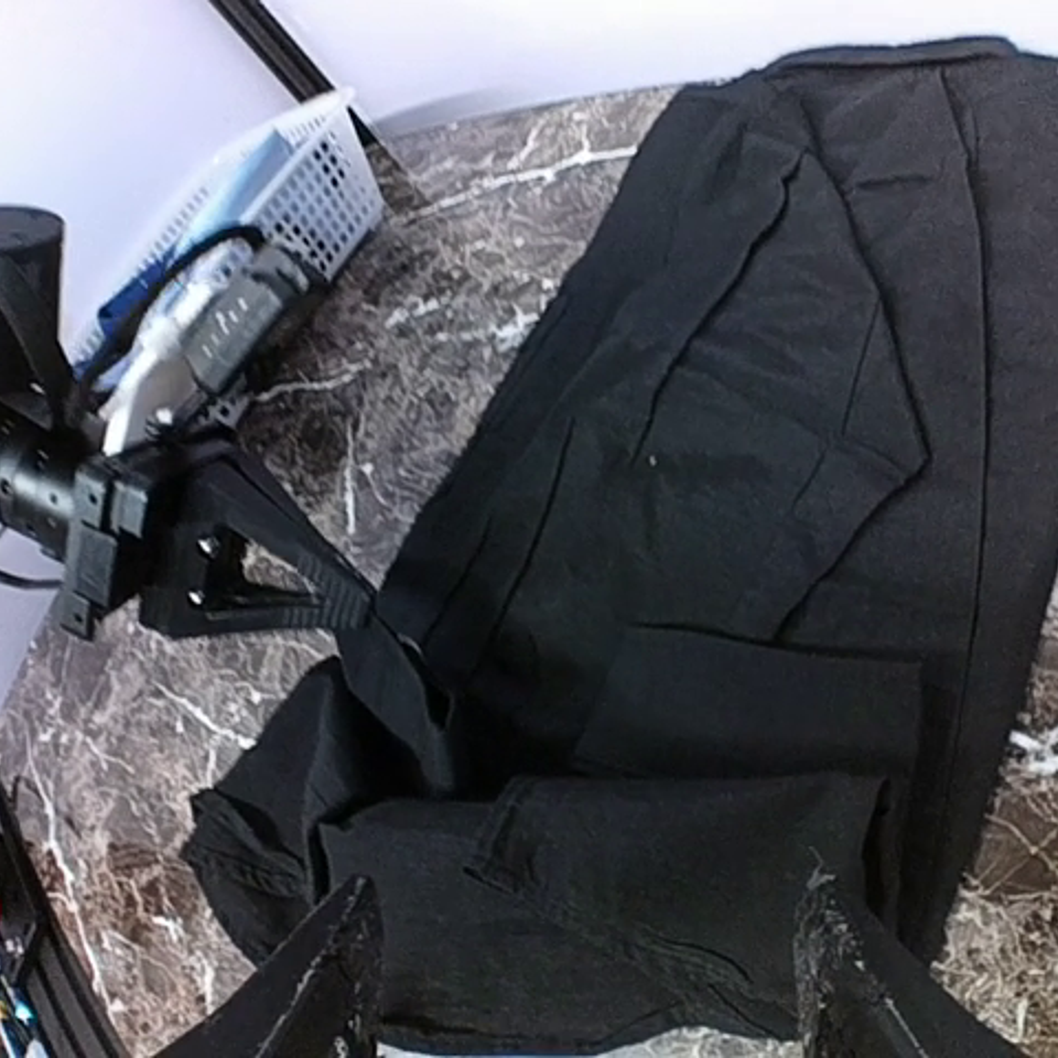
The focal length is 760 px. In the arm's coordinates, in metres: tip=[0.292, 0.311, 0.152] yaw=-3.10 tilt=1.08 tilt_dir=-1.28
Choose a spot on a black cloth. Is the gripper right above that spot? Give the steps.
Black cloth: pixel (717, 594)
Going straight down, the gripper lands at: (765, 932)
Error right in the image ≈ -0.012 m
Error up in the image ≈ 0.116 m
Image right, in the arm's axes = (cos(yaw), sin(yaw)) = (cos(-3.10), sin(-3.10)) = (-0.999, -0.042)
Image up, in the arm's axes = (-sin(yaw), cos(yaw)) = (0.042, -0.999)
Move = error right · image right + error up · image up = -0.012 · (-0.999, -0.042) + 0.116 · (0.042, -0.999) = (0.017, -0.115) m
New position = tip + move = (0.292, 0.311) + (0.017, -0.115) = (0.309, 0.196) m
Distance to move = √(0.017² + (-0.115)²) = 0.116 m
Lined up (within 0.02 m)? 0.116 ≥ 0.02, so no
